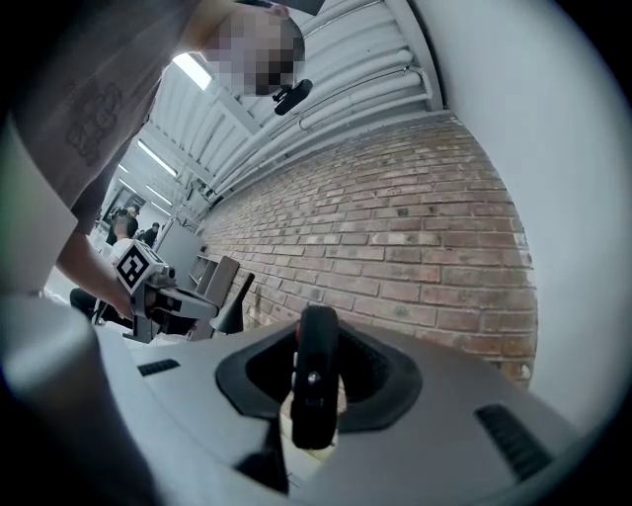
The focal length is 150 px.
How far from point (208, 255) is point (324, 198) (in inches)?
63.79

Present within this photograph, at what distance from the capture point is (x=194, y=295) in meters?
0.24

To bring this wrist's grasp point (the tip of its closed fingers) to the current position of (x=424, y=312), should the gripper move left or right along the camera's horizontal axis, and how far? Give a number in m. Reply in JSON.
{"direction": "right", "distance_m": 0.288}

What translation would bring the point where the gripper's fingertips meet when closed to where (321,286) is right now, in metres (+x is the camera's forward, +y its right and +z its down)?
(0.444, 0.017, 0.090)

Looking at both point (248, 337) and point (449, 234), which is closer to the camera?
point (248, 337)

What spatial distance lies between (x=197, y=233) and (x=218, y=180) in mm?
1325

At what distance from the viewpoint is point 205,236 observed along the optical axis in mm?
2236

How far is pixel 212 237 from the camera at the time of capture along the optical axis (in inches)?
73.49

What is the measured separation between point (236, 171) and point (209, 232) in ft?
3.60

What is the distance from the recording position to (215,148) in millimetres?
2048

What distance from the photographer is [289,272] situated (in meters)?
0.68

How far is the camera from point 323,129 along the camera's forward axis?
1094mm

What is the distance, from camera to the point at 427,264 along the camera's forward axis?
38.6 centimetres

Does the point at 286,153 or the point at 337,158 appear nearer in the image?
the point at 337,158

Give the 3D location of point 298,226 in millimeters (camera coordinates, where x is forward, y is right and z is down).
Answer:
(814, -111, -117)

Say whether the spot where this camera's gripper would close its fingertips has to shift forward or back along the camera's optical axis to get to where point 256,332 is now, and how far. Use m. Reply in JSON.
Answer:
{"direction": "back", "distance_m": 0.034}

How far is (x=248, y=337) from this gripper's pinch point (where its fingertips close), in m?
0.05

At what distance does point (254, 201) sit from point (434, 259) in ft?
5.40

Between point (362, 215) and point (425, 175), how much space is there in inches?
13.13

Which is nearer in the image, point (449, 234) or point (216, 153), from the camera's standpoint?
point (449, 234)

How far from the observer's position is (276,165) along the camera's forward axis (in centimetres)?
167.1

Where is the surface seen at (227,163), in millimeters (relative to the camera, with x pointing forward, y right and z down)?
(1777, -1304, -1208)

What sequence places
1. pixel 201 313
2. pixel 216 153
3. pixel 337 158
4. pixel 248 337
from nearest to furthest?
pixel 248 337, pixel 201 313, pixel 337 158, pixel 216 153

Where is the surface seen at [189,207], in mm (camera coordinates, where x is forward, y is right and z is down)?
(3851, -4192, -1326)

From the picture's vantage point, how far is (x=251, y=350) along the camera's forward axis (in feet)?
0.18

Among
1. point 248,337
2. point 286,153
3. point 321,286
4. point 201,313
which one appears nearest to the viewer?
point 248,337

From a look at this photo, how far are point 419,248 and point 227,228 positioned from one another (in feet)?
6.10
